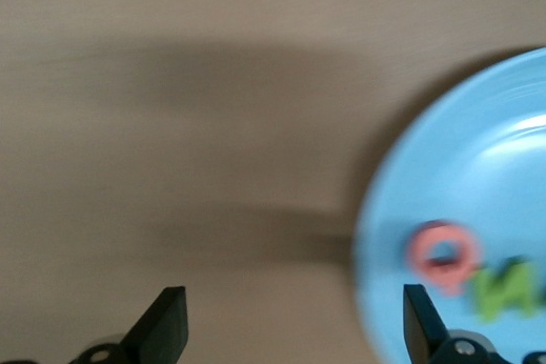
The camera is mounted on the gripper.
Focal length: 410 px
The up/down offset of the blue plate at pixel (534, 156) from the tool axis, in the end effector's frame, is five centimetres up.
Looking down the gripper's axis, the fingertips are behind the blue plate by three centimetres.
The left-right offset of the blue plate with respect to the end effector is eleven centimetres to the right.
